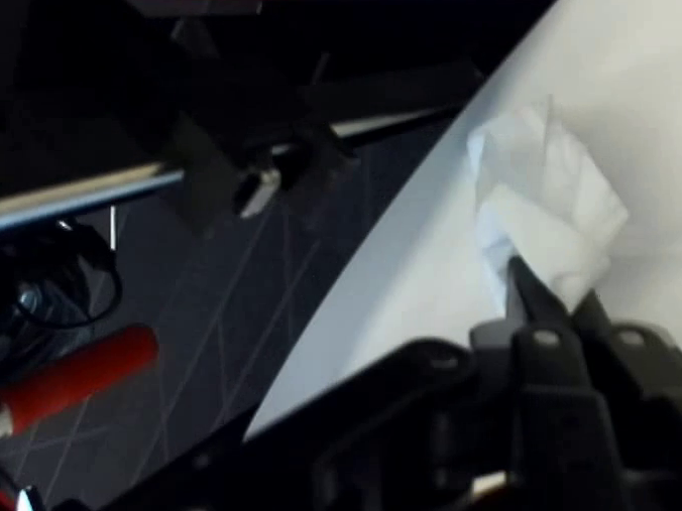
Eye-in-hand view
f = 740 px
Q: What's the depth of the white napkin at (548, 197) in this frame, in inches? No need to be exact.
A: about 6 inches
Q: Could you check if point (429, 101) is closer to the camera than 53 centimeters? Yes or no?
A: yes
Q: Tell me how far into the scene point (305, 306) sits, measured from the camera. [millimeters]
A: about 1351 millimeters
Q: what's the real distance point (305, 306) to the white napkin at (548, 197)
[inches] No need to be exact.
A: about 47 inches
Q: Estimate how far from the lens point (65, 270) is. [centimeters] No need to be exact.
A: about 43 centimeters
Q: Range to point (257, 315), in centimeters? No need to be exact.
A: about 143 centimeters
